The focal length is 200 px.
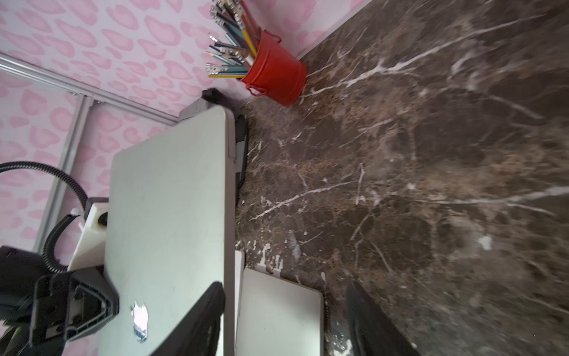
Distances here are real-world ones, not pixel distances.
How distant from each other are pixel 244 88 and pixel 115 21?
12.46 inches

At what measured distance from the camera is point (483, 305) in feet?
0.570

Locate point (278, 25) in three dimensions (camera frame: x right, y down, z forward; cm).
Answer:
(-0.9, -30.1, 42.0)

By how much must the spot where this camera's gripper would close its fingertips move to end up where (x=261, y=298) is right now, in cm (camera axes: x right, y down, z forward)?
(-4.0, 16.1, 28.2)

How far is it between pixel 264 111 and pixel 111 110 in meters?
0.595

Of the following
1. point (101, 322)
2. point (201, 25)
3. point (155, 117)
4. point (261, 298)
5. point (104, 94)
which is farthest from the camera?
point (155, 117)

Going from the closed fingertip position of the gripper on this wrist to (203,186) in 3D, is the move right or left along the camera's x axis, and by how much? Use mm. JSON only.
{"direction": "left", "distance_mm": 53}

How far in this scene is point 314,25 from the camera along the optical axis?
411mm

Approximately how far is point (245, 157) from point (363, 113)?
339mm

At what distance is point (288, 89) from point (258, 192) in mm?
224

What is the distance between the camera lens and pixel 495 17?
202 millimetres

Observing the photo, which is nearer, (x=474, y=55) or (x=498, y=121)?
(x=498, y=121)

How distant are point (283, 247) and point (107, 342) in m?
0.254

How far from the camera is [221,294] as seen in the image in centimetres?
9.2

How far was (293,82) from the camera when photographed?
15.93 inches

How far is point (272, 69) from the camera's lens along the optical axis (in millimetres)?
372

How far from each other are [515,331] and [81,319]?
0.409m

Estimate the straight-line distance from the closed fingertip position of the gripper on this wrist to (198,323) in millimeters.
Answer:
40

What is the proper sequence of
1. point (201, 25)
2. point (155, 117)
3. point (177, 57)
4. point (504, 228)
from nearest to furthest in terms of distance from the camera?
point (504, 228) < point (201, 25) < point (177, 57) < point (155, 117)

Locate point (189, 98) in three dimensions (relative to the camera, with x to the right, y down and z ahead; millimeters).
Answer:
(-322, -258, 692)

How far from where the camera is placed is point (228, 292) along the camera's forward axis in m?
0.117

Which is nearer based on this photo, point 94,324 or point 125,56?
point 94,324

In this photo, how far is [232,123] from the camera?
0.427 ft

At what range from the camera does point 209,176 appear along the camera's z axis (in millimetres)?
130

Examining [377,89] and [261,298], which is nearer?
[377,89]

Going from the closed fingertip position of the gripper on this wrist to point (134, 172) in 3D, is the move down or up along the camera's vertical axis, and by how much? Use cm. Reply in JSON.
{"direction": "up", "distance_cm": 5.6}

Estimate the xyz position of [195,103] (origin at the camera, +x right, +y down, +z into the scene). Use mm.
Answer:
(-283, -231, 652)
